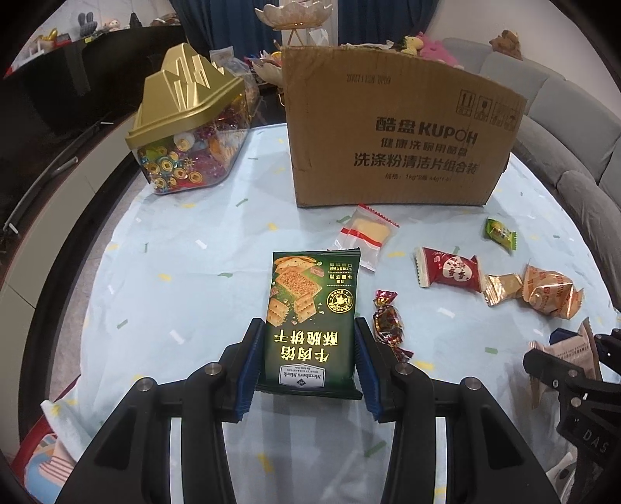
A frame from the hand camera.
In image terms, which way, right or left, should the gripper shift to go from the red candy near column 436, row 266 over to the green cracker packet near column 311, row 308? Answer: Left.
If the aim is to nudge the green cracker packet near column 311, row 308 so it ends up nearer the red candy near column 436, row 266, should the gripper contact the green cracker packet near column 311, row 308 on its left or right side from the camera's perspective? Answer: Left.
